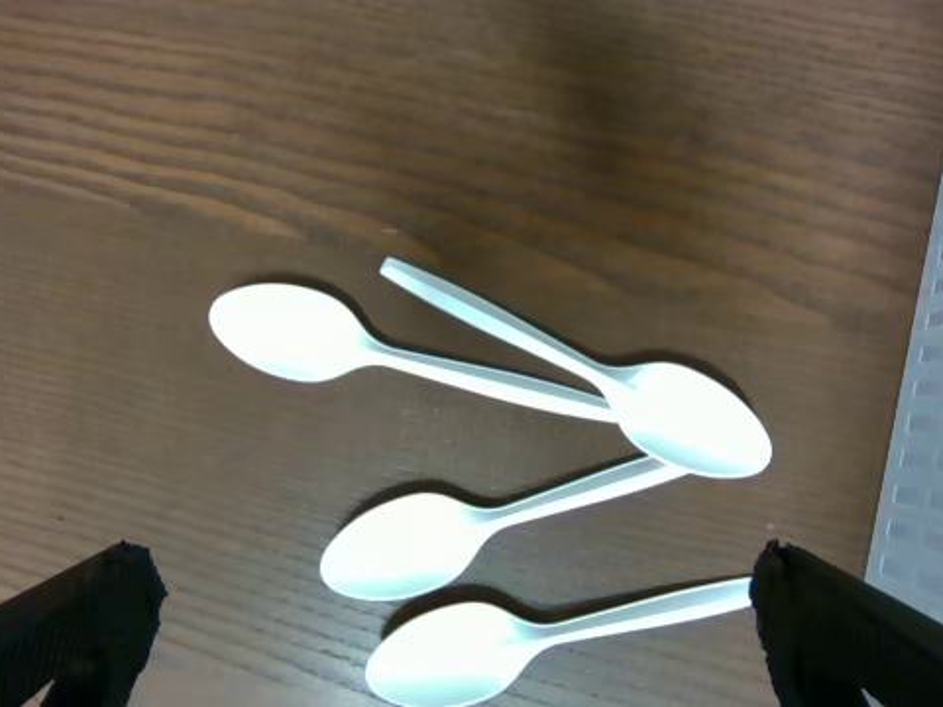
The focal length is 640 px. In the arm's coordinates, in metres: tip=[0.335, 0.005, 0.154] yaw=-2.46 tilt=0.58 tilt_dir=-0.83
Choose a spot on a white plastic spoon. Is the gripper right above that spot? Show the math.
White plastic spoon: pixel (454, 656)
Going straight down, the gripper lands at: (462, 488)
Offset right in the image: about -0.002 m
Offset up in the image: about -0.064 m
Image right, in the arm's axes = (cos(yaw), sin(yaw)) = (cos(-2.46), sin(-2.46)) = (-0.777, -0.630)
Image up, in the arm's axes = (-sin(yaw), cos(yaw)) = (0.630, -0.777)
Move = offset right * image right + offset up * image up = -0.002 * (-0.777, -0.630) + (-0.064) * (0.630, -0.777) = (-0.039, 0.051) m
New position = tip + move = (0.335, 0.005) + (-0.039, 0.051) = (0.296, 0.056) m
Length of the move = sqrt((-0.039)^2 + 0.051^2) = 0.064 m
Lined up (within 0.02 m)? 0.064 >= 0.02, so no
